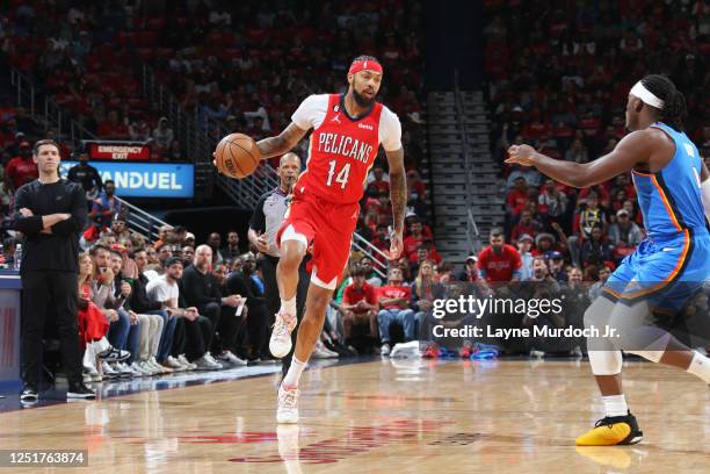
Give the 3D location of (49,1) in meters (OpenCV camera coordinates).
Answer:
(-6.49, -4.99, 24.09)

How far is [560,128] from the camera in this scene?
22.7 meters

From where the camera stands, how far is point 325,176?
277 inches

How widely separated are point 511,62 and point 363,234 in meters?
8.34

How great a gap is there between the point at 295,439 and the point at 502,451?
1140mm

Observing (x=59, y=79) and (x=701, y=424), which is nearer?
(x=701, y=424)

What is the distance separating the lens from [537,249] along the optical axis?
17.3 metres

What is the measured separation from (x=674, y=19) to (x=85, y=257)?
1802cm

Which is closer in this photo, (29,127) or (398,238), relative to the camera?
(398,238)

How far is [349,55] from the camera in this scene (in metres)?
25.2

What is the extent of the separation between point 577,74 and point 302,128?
18.1 metres

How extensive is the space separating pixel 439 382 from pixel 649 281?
5.12 meters

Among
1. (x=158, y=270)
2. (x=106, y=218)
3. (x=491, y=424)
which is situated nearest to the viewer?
(x=491, y=424)

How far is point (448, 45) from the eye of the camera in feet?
85.0

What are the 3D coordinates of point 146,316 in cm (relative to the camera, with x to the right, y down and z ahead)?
(-214, 82, 1167)

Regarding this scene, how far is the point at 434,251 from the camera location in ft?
60.3

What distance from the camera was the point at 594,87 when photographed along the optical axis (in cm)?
2386

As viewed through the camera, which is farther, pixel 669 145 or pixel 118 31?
pixel 118 31

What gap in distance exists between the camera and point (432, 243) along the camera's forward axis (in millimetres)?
18984

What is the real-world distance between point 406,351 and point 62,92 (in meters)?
9.79

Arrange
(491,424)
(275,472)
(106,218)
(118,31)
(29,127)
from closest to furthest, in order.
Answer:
(275,472) → (491,424) → (106,218) → (29,127) → (118,31)

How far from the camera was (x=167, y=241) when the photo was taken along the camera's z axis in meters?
14.9

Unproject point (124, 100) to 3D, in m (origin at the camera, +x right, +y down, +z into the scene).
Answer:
(-4.47, -2.65, 22.02)
